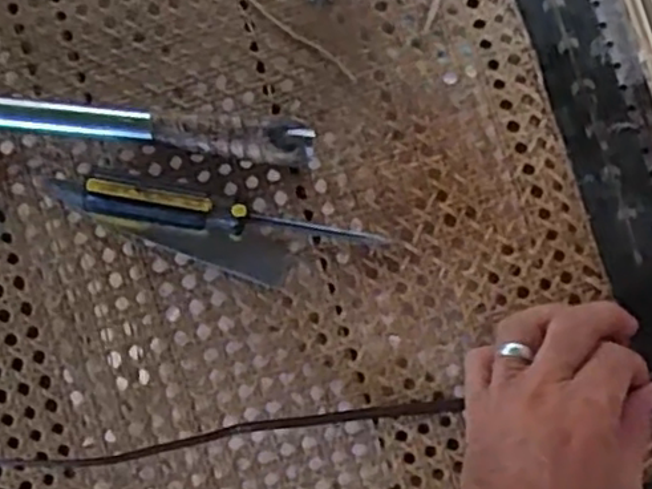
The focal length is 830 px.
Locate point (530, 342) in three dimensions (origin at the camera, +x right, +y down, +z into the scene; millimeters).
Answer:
(104, 50, 429)

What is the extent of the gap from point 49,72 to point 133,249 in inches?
4.35

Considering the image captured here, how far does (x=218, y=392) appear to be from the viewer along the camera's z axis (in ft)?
1.483

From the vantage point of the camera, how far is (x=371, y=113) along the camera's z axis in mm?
470

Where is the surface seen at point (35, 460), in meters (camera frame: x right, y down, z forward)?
(-0.156, 0.116, 0.437)

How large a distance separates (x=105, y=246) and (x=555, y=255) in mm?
249

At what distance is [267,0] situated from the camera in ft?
1.539

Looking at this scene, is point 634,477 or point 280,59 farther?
point 280,59

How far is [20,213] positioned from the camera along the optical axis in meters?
0.453

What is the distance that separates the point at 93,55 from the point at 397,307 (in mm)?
221

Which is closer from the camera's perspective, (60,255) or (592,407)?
(592,407)

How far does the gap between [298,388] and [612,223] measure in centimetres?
19.7

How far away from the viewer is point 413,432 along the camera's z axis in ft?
1.494

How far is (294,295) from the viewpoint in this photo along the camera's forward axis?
45.7 cm

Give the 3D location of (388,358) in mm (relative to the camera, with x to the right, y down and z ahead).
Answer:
(34, 62, 458)

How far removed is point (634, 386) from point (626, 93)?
0.542ft

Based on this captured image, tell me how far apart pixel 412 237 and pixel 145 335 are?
0.156 meters

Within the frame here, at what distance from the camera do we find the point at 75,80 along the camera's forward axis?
0.461 metres

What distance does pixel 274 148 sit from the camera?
1.454 feet

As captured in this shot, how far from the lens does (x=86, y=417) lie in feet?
1.460
